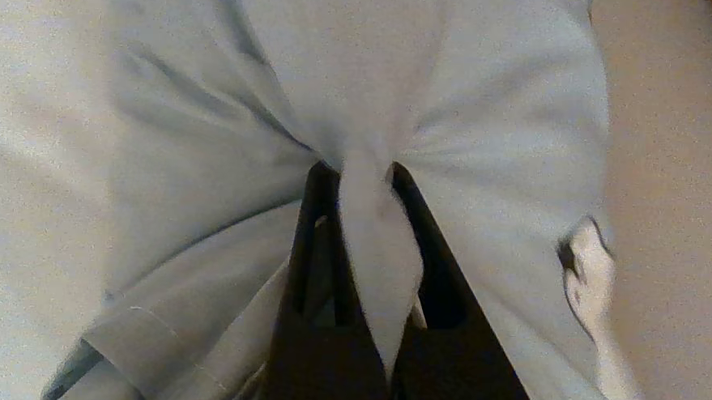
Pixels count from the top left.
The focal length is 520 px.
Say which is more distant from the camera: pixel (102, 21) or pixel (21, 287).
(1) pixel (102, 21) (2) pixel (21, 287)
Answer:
1
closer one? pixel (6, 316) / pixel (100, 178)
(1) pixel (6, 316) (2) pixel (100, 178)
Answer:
1
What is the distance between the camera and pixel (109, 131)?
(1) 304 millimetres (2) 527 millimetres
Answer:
1
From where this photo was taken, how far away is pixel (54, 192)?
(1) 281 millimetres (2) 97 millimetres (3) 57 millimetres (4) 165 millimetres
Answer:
1
